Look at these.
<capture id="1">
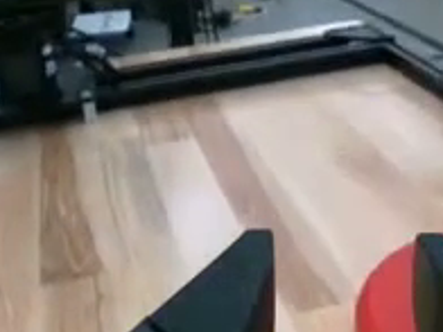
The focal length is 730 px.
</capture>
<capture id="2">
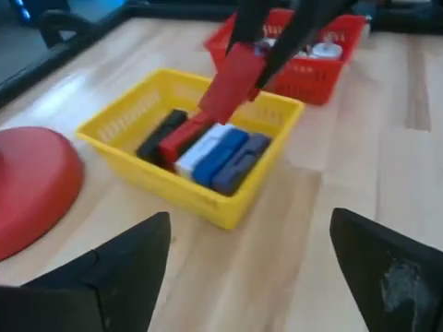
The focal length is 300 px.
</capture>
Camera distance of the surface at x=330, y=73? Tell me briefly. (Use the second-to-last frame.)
76.6 centimeters from the camera.
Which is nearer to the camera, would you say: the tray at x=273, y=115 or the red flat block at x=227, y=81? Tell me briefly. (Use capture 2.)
The nearer one is the red flat block.
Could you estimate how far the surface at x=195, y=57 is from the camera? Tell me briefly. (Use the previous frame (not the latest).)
Its depth is about 79.8 centimeters.
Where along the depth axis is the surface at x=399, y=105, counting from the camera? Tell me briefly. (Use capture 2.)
Around 30.9 centimeters.
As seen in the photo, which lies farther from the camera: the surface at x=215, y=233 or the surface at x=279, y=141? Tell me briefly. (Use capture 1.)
My answer is the surface at x=279, y=141.
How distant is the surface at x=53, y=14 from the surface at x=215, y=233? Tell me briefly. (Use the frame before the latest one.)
Around 30.6 centimeters, point to point.
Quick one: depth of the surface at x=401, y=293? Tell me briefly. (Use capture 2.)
Its depth is about 7.0 centimeters.
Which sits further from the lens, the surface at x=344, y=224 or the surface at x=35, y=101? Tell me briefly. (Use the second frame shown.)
The surface at x=35, y=101 is farther.
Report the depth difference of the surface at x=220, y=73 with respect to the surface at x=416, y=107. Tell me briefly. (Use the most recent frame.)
My estimate is -15.8 centimeters.
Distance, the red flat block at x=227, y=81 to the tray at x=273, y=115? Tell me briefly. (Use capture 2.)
~11.2 centimeters
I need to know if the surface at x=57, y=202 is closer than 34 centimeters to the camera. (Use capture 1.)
No
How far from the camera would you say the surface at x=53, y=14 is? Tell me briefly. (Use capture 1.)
I'd estimate 68.3 centimeters.
